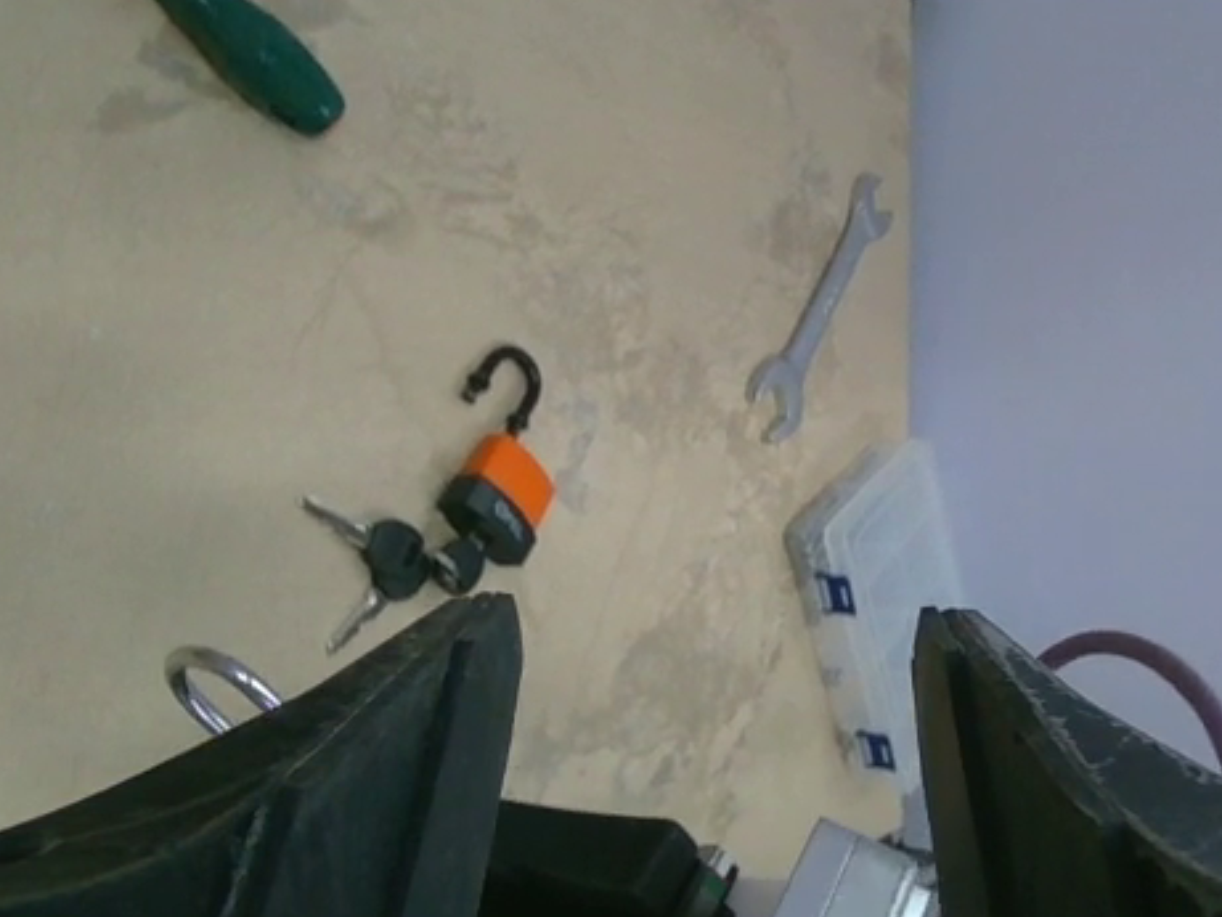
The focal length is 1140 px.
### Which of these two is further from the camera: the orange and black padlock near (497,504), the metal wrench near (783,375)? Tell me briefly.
the metal wrench

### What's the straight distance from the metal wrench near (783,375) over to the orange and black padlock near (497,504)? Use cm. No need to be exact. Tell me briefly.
Roughly 26 centimeters.

